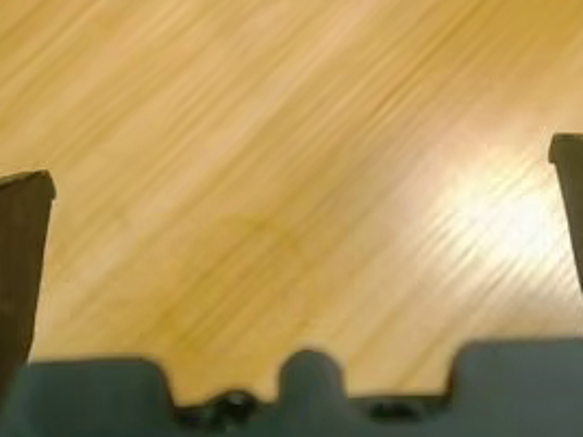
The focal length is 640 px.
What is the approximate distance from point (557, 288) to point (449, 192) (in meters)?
0.060

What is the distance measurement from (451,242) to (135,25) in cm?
16.8

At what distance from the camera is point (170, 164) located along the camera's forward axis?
27.5 cm

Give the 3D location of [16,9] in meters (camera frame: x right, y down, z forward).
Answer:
(-0.122, -0.093, 0.288)

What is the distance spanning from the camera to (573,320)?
0.265 m

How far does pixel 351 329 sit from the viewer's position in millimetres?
262

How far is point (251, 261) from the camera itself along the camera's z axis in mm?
267

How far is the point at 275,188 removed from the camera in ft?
0.898

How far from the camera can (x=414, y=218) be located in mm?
273

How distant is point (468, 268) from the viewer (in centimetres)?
26.9

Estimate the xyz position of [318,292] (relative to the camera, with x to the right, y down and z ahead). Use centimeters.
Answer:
(1.1, 3.0, 26.5)

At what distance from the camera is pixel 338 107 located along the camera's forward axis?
0.927 feet

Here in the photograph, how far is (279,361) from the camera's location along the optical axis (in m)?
0.258

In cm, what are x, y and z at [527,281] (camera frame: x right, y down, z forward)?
(9.8, 2.6, 26.8)

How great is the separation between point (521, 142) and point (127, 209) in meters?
0.172

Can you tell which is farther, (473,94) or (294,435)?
(473,94)

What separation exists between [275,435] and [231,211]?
0.224 m

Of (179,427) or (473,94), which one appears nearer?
(179,427)

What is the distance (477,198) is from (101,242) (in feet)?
0.522
